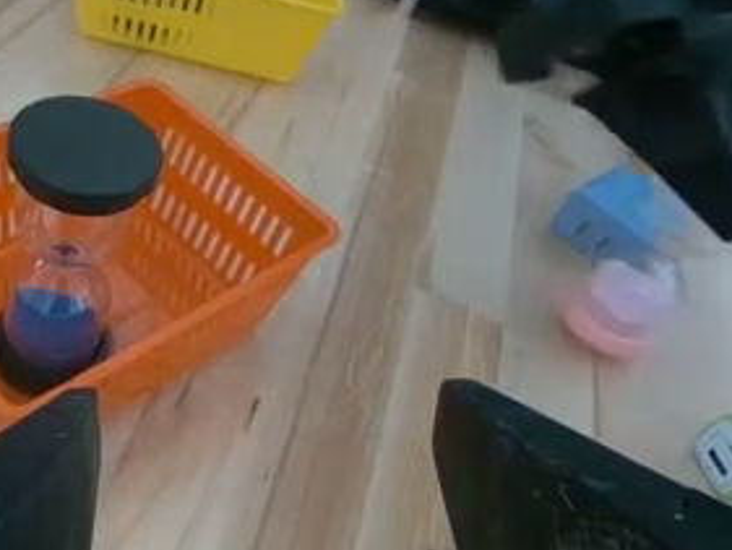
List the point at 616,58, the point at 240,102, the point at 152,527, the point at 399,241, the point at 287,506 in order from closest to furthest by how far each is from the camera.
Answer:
the point at 152,527 → the point at 287,506 → the point at 616,58 → the point at 399,241 → the point at 240,102

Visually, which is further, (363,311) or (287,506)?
(363,311)

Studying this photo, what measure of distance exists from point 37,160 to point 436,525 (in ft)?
0.630

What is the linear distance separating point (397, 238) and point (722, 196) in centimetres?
14.6

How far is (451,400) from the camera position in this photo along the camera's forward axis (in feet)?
0.348

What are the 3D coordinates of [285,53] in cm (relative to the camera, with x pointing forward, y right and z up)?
(47.2, -4.6, 12.4)

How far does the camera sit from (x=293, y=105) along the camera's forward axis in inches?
18.93

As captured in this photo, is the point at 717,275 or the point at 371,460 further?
the point at 717,275

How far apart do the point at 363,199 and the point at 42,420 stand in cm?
35.9

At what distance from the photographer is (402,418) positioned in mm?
347

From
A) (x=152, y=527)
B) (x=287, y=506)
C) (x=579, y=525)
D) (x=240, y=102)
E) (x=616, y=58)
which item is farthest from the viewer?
(x=240, y=102)

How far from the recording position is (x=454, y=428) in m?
0.105

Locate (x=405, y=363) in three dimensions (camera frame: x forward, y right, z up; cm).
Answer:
(36.9, 1.5, -3.8)

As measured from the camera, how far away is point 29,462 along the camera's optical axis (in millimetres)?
75

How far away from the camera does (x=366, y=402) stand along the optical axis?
345mm

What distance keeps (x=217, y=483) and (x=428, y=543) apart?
0.078 meters

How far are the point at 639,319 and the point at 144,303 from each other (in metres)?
0.241

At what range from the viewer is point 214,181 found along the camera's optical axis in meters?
0.346

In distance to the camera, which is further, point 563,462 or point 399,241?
point 399,241

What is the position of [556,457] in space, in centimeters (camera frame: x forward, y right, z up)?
(8.7, 1.8, -1.8)

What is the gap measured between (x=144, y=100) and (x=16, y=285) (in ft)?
0.382

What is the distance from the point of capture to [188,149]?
0.349m

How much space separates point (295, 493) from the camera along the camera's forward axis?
30.3cm
